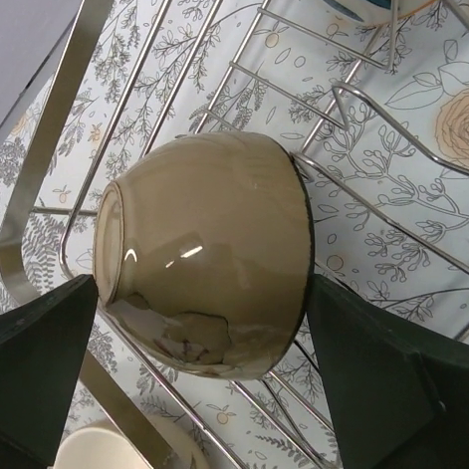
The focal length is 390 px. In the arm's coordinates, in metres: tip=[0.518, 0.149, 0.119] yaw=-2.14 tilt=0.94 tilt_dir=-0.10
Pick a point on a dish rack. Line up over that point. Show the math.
Dish rack: pixel (94, 13)
Where the gripper would land: (199, 284)
Gap right in the picture ≈ -0.044 m
Gap up in the picture ≈ 0.107 m
Picture right, in the arm's axes = (cos(yaw), sin(yaw)) = (cos(-2.14), sin(-2.14)) = (-0.539, -0.842)
Picture up, in the arm's axes = (-sin(yaw), cos(yaw)) = (0.842, -0.539)
Move = gap right × picture right + gap up × picture up = -0.044 × (-0.539, -0.842) + 0.107 × (0.842, -0.539) = (0.114, -0.021) m
Target = tip + move = (0.518, 0.149) + (0.114, -0.021) = (0.632, 0.128) m
Distance to move = √(0.114² + (-0.021)²) = 0.116 m
Lined up already (within 0.02 m)? 0.116 ≥ 0.02, so no
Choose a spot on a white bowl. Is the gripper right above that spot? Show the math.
White bowl: pixel (98, 446)
Where the gripper would land: (199, 284)
Gap right in the picture ≈ -0.120 m
Gap up in the picture ≈ -0.136 m
Picture right, in the arm's axes = (cos(yaw), sin(yaw)) = (cos(-2.14), sin(-2.14)) = (-0.539, -0.842)
Picture up, in the arm's axes = (-sin(yaw), cos(yaw)) = (0.842, -0.539)
Move = gap right × picture right + gap up × picture up = -0.120 × (-0.539, -0.842) + (-0.136) × (0.842, -0.539) = (-0.050, 0.174) m
Target = tip + move = (0.518, 0.149) + (-0.050, 0.174) = (0.468, 0.323) m
Distance to move = √((-0.050)² + 0.174²) = 0.181 m
Lined up (within 0.02 m)? 0.181 ≥ 0.02, so no
